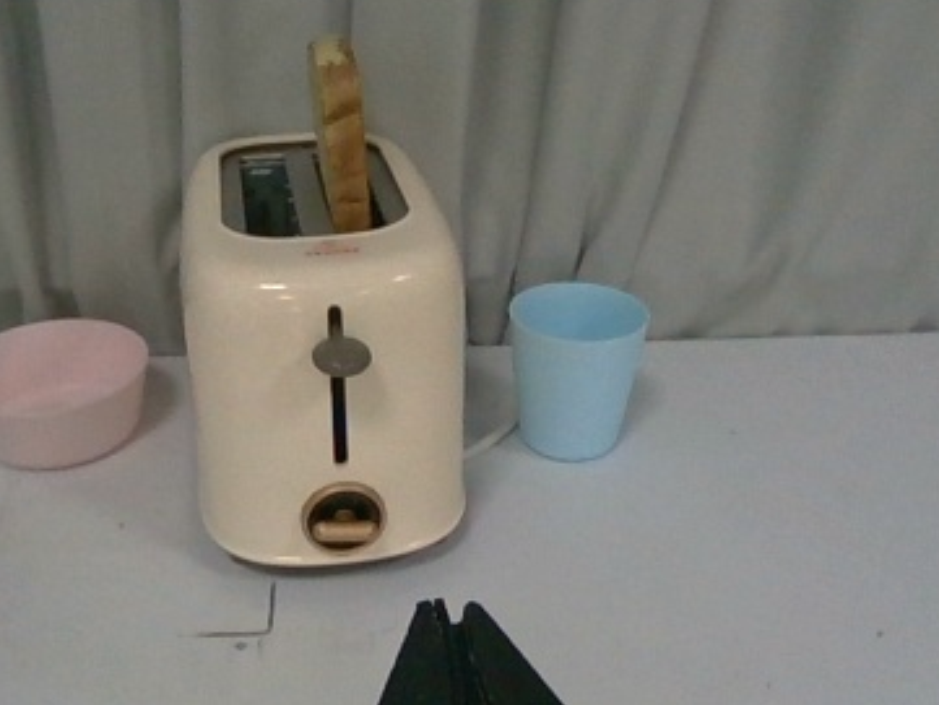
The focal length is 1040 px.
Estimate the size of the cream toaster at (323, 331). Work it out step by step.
Physical size: about 18.4 cm
Opposite edges: (323, 193), (323, 563)
Apparent size = 563 - 193 = 370 px
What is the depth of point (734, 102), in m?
0.612
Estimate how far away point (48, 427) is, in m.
0.581
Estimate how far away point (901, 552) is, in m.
0.521
